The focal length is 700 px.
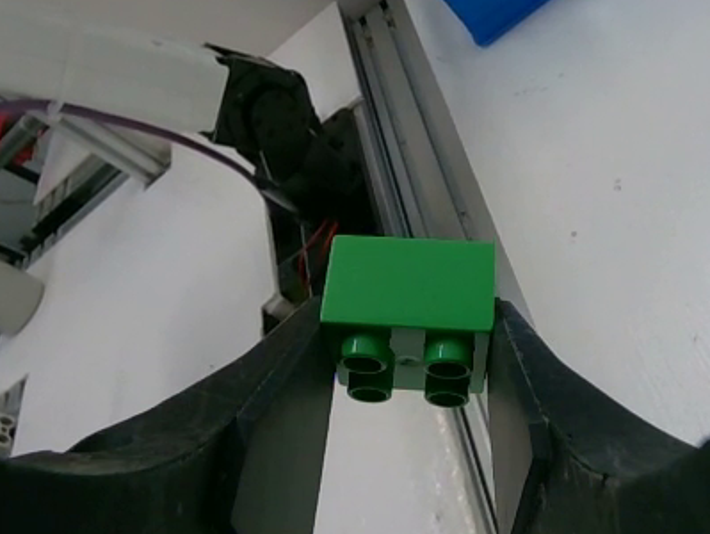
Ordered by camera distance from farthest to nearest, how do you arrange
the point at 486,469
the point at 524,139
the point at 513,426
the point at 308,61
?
the point at 308,61 → the point at 524,139 → the point at 486,469 → the point at 513,426

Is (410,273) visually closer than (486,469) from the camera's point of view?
Yes

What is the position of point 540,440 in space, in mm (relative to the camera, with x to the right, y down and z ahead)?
(20, 19, 76)

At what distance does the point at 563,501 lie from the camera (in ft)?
0.192

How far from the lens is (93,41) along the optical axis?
43.2 centimetres

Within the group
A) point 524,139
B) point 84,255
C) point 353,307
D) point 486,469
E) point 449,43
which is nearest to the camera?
point 353,307

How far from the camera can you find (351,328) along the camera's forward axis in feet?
0.423

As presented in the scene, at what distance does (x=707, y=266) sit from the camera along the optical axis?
34.7 centimetres

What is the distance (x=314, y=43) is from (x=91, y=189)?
458 mm

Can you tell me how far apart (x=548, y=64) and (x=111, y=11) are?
0.488 meters

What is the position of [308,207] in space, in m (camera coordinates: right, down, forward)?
(-0.035, -0.047, 0.556)

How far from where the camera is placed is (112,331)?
0.758 m

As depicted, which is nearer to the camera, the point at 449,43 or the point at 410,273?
the point at 410,273

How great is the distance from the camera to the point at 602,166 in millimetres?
424

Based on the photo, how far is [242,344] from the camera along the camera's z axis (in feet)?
1.952

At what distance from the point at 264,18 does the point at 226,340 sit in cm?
37.5

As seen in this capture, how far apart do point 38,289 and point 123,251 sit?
6.49 inches

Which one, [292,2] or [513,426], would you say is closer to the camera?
[513,426]

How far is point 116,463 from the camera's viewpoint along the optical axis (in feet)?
0.218

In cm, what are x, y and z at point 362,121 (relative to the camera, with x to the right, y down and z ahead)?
(0.7, -13.0, 62.2)

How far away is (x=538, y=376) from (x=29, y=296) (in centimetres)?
91.7

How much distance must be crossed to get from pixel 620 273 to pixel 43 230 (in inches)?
36.34

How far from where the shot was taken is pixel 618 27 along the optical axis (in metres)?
0.469
